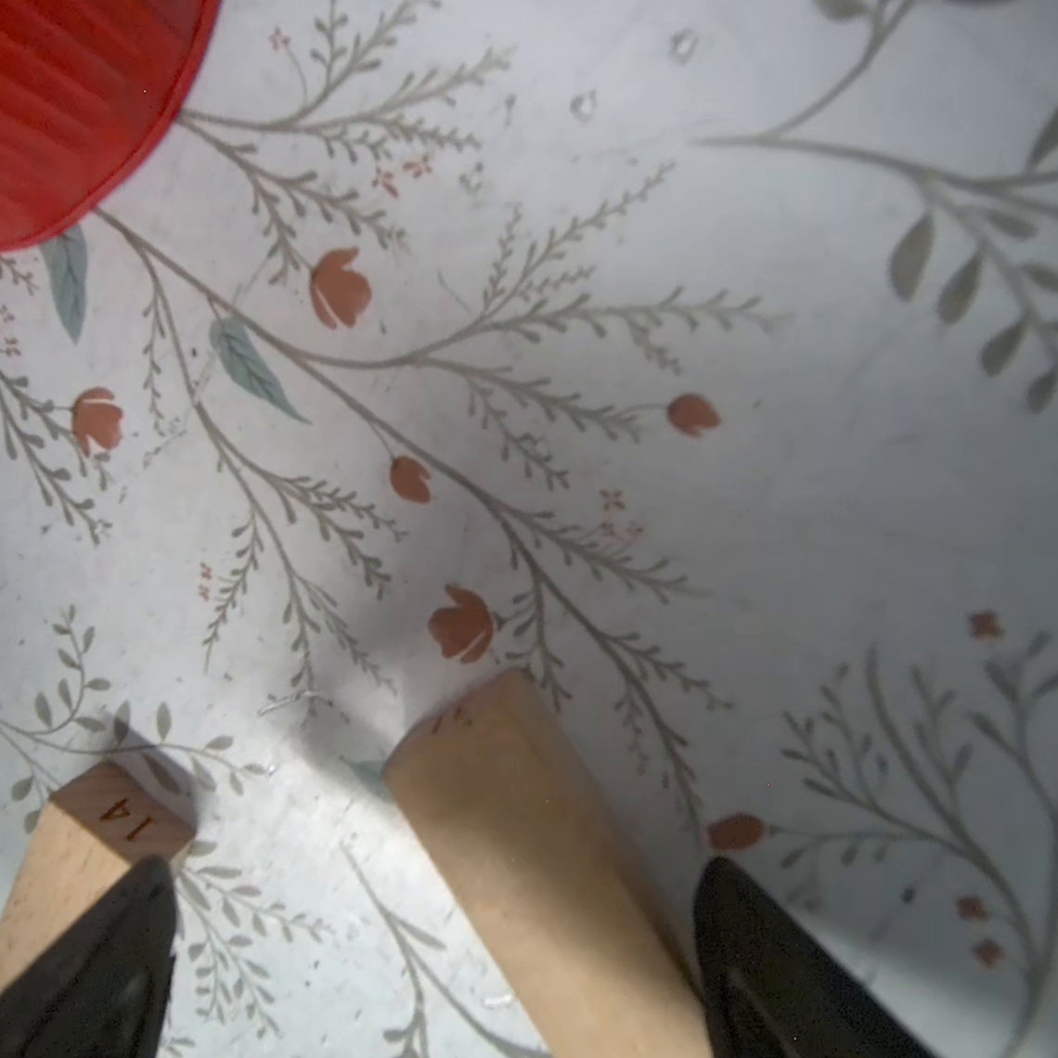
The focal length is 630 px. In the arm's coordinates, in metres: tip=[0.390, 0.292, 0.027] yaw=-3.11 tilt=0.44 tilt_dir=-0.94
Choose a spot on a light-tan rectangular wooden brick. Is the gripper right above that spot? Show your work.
Light-tan rectangular wooden brick: at (489, 783)
Going straight down, the gripper lands at: (433, 882)
Offset right in the picture ~ 0.010 m
Offset up in the picture ~ 0.016 m
Picture right, in the arm's axes = (cos(yaw), sin(yaw)) = (cos(-3.11), sin(-3.11)) = (-1.000, -0.032)
Picture up, in the arm's axes = (-sin(yaw), cos(yaw)) = (0.032, -1.000)
Move = offset right * picture right + offset up * picture up = 0.010 * (-1.000, -0.032) + 0.016 * (0.032, -1.000) = (-0.009, -0.016) m
New position = tip + move = (0.390, 0.292) + (-0.009, -0.016) = (0.381, 0.276) m
Length of the move = sqrt((-0.009)**2 + (-0.016)**2) = 0.018 m
Lined up (within 0.02 m)? 0.018 < 0.02, so yes
